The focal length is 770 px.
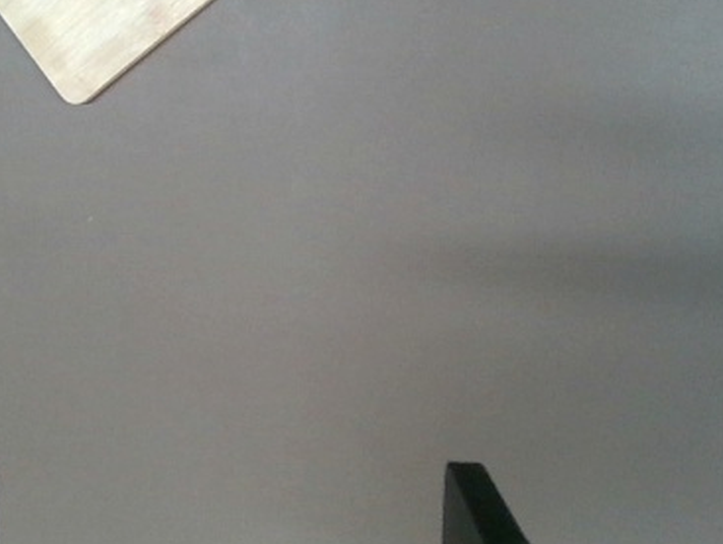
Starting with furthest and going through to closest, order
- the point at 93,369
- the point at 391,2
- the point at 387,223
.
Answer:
1. the point at 93,369
2. the point at 387,223
3. the point at 391,2

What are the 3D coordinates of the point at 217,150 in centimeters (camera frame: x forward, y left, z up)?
(56.3, 10.9, 9.1)

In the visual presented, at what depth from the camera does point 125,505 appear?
64.7cm

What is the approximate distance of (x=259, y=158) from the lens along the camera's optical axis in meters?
0.564

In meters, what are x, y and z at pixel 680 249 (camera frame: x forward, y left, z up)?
(0.571, -0.223, 0.017)

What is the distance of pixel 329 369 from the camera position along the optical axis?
606 mm

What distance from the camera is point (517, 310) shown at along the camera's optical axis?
1.927ft

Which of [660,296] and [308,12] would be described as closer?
[308,12]

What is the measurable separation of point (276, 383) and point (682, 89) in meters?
0.363

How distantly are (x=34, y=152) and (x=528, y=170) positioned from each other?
14.77 inches

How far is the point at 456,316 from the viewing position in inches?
23.26

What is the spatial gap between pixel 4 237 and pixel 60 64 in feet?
0.494

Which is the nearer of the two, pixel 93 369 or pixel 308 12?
pixel 308 12

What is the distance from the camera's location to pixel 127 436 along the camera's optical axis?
629mm

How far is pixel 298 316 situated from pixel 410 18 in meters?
0.236

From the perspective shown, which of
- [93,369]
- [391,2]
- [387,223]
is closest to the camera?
[391,2]

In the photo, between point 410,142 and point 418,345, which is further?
point 418,345

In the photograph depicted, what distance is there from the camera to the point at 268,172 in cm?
56.7

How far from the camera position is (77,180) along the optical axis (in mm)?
573

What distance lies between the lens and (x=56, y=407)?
625mm

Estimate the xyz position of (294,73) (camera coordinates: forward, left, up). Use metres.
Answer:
(0.547, 0.049, 0.145)

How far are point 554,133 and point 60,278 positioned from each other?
395 millimetres

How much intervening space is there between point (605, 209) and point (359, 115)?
187 millimetres
